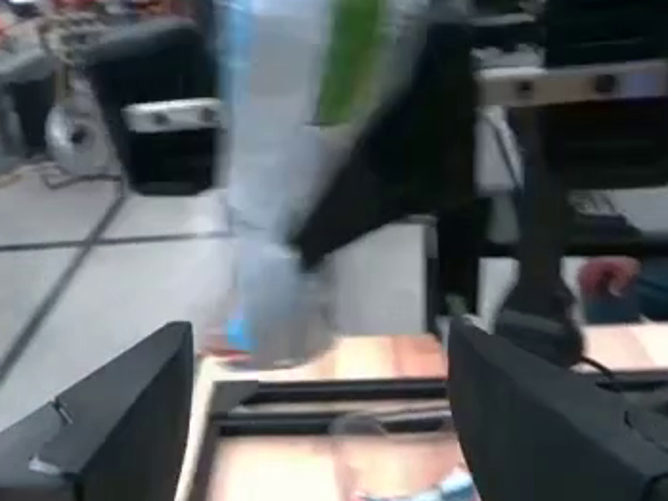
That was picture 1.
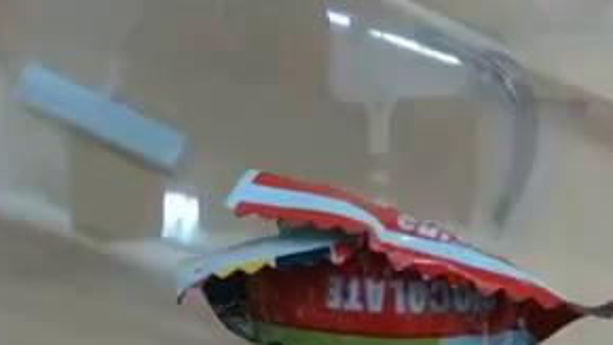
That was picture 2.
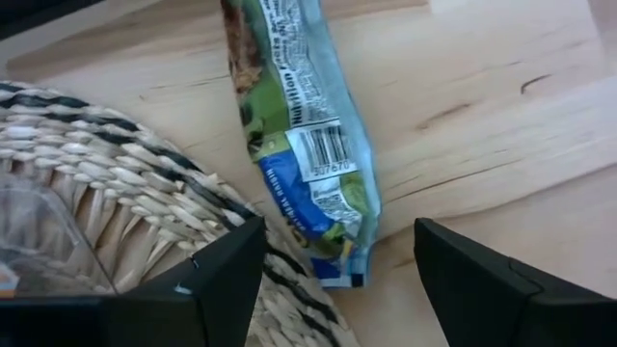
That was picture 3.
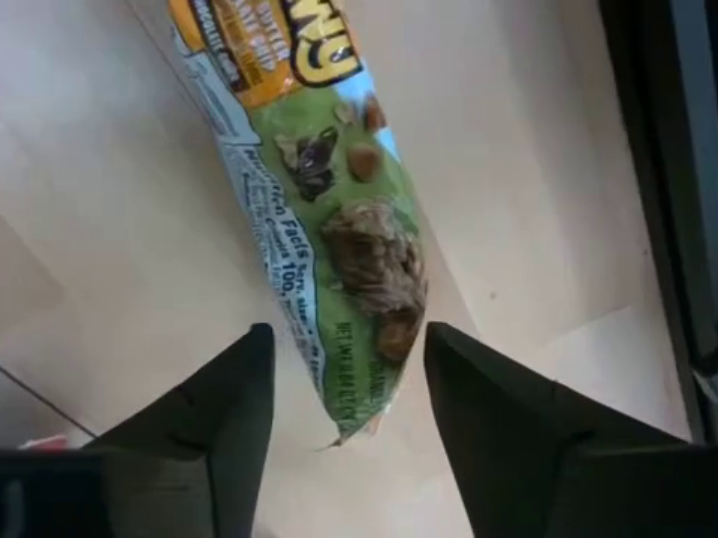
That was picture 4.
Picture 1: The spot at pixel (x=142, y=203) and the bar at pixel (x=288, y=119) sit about 3.5 m from each other.
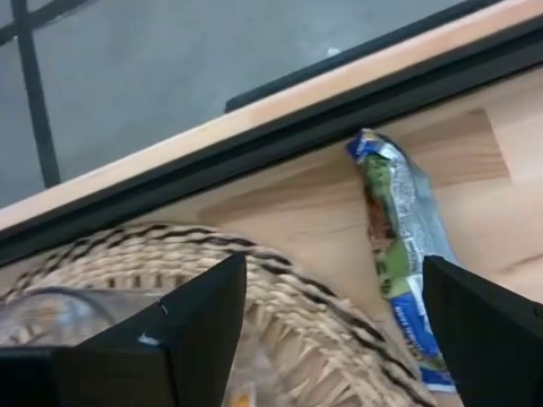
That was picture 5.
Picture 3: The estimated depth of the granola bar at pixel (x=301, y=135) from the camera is 0.1 m.
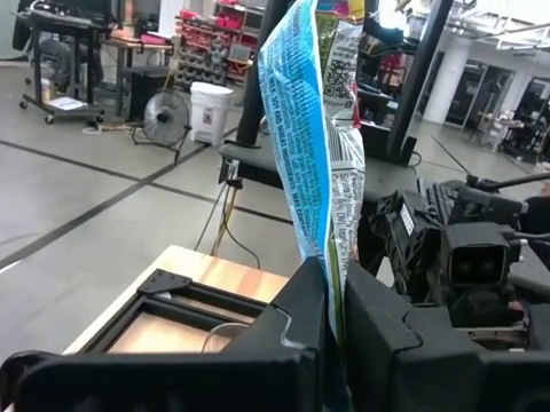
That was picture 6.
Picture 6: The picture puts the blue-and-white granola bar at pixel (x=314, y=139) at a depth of 0.1 m.
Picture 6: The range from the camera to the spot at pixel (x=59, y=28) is 3.5 m.
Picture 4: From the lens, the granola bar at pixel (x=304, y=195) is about 0.1 m away.
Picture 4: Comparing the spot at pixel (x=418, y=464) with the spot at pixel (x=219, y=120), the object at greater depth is the spot at pixel (x=418, y=464).
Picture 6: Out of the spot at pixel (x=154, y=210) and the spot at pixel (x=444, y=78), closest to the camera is the spot at pixel (x=154, y=210).
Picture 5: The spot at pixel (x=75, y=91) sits 1.4 m from the camera.
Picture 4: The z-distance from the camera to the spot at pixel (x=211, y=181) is 0.1 m.
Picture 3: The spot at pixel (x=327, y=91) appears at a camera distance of 0.1 m.
